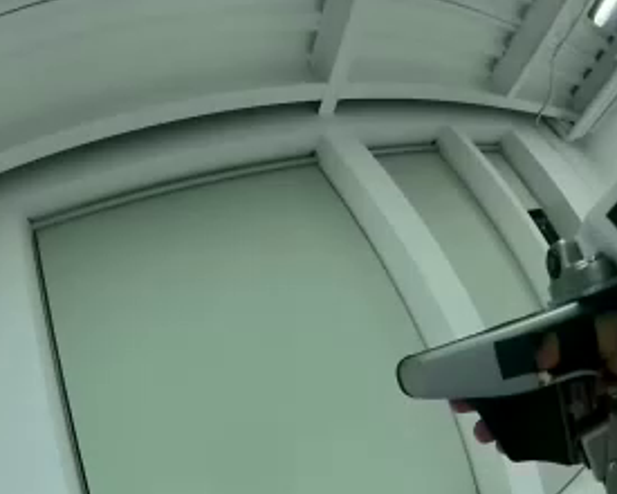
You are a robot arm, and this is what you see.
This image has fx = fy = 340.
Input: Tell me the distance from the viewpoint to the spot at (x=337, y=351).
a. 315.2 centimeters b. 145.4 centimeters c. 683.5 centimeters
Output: b
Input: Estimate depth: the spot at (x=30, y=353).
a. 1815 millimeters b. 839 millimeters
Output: b
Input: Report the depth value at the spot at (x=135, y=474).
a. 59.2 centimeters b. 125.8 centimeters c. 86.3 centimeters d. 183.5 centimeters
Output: c
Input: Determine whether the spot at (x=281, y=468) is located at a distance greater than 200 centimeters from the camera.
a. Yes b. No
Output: b
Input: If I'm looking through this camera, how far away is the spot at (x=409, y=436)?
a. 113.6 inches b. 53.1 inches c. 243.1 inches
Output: b
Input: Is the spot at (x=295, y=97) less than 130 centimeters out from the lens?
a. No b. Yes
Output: a
